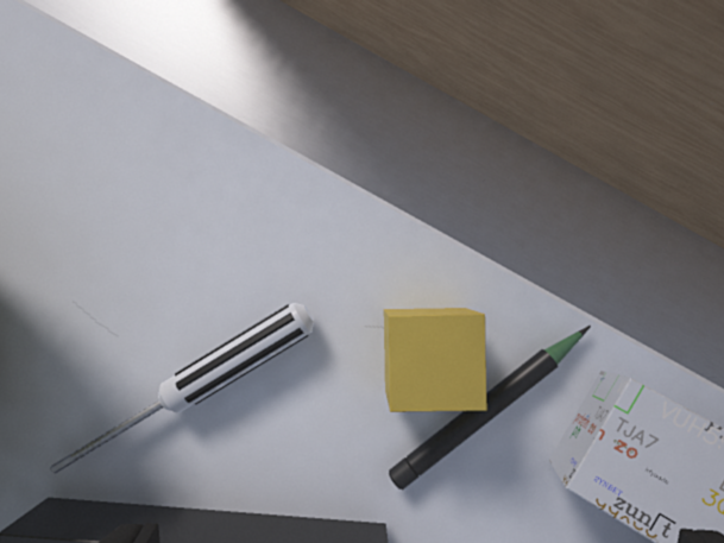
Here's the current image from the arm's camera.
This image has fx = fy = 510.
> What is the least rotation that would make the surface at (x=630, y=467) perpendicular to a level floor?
75°
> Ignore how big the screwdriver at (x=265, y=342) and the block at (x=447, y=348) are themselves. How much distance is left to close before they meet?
1.1 inches
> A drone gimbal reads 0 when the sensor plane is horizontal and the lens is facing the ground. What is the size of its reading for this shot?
0°
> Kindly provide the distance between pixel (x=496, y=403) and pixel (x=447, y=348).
1.7 inches
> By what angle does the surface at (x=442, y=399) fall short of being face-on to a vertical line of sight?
0°
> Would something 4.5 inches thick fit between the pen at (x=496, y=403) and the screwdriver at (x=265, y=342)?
no
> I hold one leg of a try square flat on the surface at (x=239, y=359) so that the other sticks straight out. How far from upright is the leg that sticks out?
8°
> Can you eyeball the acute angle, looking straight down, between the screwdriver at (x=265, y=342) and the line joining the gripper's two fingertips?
32°
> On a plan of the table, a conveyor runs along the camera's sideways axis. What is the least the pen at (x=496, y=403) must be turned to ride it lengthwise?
39°
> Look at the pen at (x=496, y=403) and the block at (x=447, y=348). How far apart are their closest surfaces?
0.2 inches
